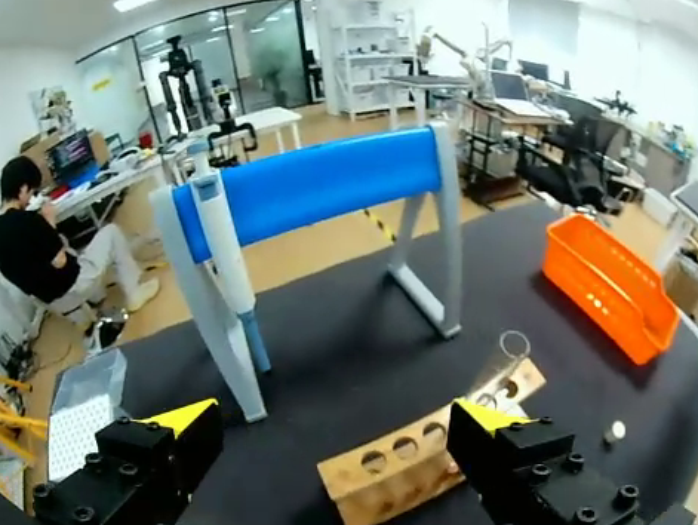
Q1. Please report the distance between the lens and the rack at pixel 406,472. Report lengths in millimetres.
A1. 229mm

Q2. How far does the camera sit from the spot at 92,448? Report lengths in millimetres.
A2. 229mm

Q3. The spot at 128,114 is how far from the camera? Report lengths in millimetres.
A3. 3936mm

